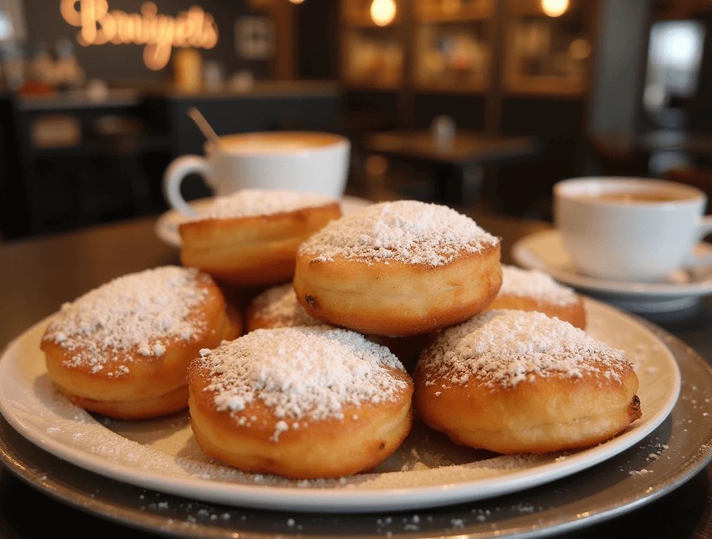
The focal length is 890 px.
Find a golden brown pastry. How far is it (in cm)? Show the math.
Position in the image: (299, 403)
Edges: (190, 399), (410, 405)
Size in the image = sqrt((410 - 190)^2 + (405 - 399)^2) = 220 px
True size: about 8.5 cm
Depth = focal length * true size / size in the image = 890 * 8.5 / 220 = 34.4 cm
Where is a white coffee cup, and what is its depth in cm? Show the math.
Position in the image: (264, 165)
Edges: (163, 177), (348, 156)
Size in the image = sqrt((348 - 163)^2 + (177 - 156)^2) = 186 px
True size: about 11.9 cm
Depth = focal length * true size / size in the image = 890 * 11.9 / 186 = 56.9 cm
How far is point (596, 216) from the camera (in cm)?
51.4
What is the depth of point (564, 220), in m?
0.531
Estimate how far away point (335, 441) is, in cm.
33.6
